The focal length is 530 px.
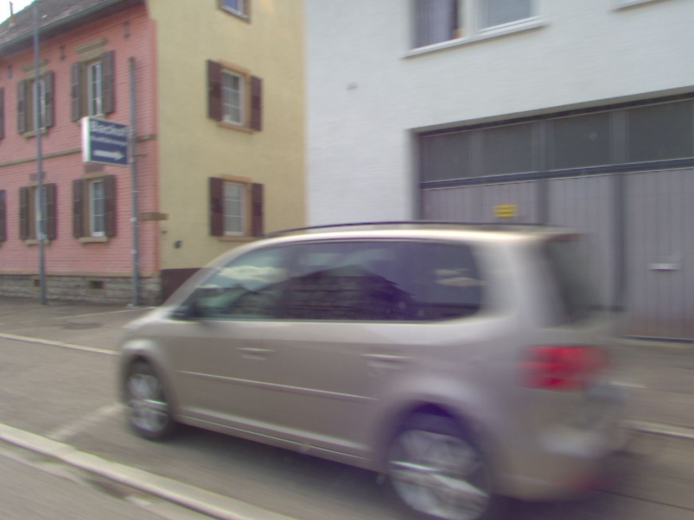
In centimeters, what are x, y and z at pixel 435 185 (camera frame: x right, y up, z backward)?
(156, 125, -919)

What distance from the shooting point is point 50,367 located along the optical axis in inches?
292

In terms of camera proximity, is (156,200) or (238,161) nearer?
(156,200)

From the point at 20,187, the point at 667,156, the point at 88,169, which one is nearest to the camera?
the point at 667,156

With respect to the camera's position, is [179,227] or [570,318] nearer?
[570,318]

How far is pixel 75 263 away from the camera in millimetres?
15525

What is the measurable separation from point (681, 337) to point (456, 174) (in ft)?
13.6

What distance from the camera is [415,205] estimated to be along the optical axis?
370 inches

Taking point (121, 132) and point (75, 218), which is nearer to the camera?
point (121, 132)

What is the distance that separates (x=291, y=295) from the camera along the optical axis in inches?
138

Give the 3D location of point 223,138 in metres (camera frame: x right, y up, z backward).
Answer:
(-3.43, 3.29, -15.23)

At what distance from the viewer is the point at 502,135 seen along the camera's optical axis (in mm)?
8537

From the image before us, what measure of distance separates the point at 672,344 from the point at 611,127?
10.2ft

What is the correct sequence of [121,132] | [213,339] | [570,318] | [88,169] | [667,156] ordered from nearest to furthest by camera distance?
[570,318], [213,339], [667,156], [121,132], [88,169]

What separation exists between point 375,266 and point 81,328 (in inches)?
376

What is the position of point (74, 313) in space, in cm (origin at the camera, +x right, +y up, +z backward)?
(-646, -123, -1319)

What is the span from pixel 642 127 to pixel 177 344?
6817mm

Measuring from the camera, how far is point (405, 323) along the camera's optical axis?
304 centimetres

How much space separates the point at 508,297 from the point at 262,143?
1458 centimetres

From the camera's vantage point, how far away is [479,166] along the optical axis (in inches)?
343

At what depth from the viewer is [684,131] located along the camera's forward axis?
7004mm

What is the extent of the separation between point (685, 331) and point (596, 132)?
302cm

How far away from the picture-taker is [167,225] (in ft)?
45.3
